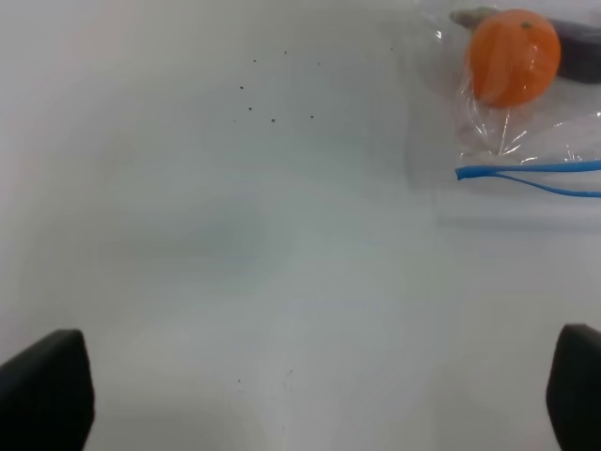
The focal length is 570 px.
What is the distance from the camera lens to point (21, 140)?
0.462 meters

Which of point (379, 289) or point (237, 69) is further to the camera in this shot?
point (237, 69)

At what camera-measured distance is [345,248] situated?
0.412m

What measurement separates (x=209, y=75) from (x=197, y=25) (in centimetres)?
6.6

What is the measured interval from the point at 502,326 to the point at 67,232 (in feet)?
1.022

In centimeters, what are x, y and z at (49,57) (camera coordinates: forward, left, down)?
(51.3, 22.3, -14.6)

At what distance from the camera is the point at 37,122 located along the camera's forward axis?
18.61 inches

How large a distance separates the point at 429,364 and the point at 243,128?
9.32 inches

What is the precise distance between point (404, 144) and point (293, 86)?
0.362 ft

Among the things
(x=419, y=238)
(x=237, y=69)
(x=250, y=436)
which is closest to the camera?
(x=250, y=436)

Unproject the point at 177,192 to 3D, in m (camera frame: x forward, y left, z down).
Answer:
(0.437, 0.094, -0.023)

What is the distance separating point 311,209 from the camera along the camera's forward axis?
430 mm

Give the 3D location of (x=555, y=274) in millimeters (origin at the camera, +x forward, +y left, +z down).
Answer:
(401, -178, 37)

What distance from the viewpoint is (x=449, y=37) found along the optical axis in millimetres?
531

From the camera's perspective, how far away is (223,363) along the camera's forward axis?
1.202 ft

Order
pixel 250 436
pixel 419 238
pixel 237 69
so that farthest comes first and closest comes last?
pixel 237 69 > pixel 419 238 > pixel 250 436

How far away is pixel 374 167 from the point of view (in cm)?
45.1

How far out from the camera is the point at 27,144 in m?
0.461

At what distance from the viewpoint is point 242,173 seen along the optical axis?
44.7cm

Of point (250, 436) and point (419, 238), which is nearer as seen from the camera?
point (250, 436)

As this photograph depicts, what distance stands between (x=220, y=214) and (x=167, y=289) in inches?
2.72

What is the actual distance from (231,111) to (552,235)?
270 mm

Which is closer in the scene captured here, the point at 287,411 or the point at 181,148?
the point at 287,411
